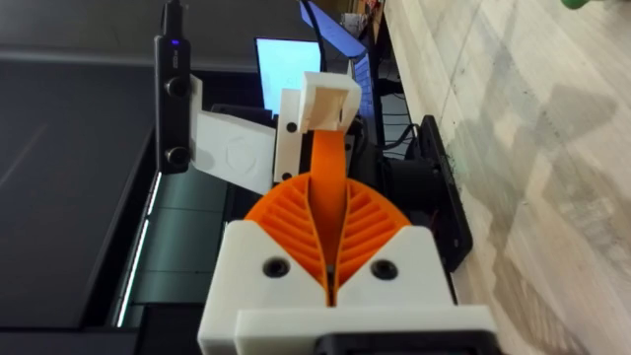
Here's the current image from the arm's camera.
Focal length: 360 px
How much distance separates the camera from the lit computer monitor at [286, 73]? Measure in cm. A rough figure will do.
Around 202 cm

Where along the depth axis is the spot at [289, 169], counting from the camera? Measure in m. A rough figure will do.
Around 0.24 m

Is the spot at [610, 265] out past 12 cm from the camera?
Yes

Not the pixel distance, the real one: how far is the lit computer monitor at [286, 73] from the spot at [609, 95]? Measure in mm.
Around 1919 mm

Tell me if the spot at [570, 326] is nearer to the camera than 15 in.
Yes

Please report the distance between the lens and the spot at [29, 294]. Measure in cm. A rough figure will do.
Around 205 cm

